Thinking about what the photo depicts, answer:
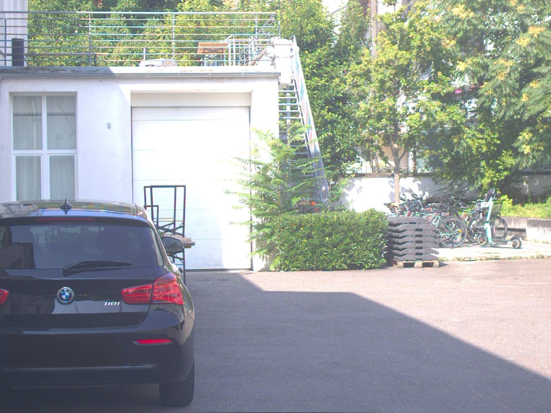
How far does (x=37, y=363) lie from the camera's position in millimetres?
7405

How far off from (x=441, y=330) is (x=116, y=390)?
5.74 m

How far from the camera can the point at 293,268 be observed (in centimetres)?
2243

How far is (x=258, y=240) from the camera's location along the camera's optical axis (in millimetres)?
23971

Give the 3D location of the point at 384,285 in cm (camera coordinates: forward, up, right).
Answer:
(1866, -124, 172)

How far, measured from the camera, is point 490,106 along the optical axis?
32359 mm

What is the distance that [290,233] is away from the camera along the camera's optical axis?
22.0 metres

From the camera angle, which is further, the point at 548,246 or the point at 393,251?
the point at 548,246

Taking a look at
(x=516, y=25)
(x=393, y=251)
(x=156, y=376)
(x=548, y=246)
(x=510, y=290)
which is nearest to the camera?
(x=156, y=376)

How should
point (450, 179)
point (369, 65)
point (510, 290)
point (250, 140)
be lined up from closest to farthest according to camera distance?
point (510, 290), point (250, 140), point (369, 65), point (450, 179)

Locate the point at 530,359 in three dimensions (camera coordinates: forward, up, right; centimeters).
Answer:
(1049, -135, 227)

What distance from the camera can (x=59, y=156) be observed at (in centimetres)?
2367

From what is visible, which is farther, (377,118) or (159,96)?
(377,118)

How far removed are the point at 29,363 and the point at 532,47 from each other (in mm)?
24368

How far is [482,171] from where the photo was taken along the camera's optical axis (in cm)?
3200

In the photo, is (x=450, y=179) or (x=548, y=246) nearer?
(x=548, y=246)

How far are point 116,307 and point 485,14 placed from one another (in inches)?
967

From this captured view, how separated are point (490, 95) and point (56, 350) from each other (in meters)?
26.2

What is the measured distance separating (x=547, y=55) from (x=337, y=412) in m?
23.2

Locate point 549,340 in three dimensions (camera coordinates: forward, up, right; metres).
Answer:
(11.84, -1.33, 2.75)

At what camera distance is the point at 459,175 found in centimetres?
3309

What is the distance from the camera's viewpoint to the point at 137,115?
23.4 meters

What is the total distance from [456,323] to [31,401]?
6.37 m
